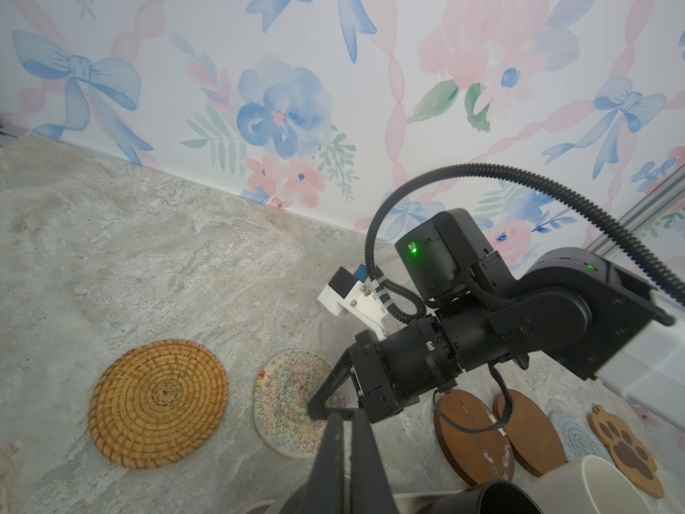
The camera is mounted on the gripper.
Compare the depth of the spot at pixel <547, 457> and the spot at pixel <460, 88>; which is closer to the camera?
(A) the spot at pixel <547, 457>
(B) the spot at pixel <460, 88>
A

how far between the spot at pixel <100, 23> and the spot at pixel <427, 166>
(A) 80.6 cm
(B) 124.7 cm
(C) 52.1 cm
C

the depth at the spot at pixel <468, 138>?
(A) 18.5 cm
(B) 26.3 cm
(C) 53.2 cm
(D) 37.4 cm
C

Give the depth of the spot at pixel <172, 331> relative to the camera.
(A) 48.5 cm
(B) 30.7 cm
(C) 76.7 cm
B

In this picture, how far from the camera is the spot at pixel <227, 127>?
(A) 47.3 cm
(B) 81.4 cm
A

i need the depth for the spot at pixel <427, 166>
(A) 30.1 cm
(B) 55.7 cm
B

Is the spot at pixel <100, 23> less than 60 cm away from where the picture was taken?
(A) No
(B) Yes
B

